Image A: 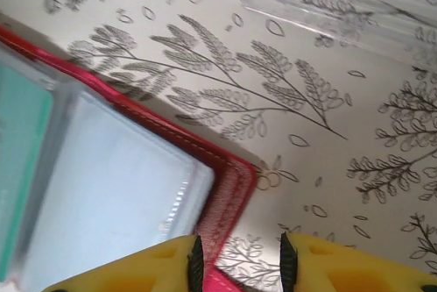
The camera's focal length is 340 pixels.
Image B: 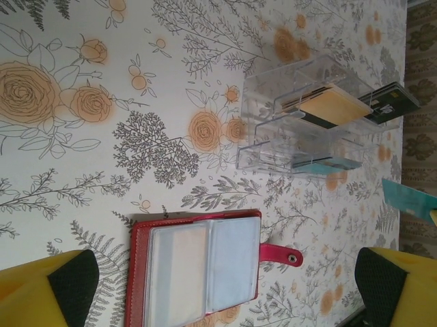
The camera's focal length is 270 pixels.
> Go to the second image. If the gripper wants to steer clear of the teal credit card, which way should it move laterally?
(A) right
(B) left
B
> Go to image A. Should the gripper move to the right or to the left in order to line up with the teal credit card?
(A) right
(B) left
B
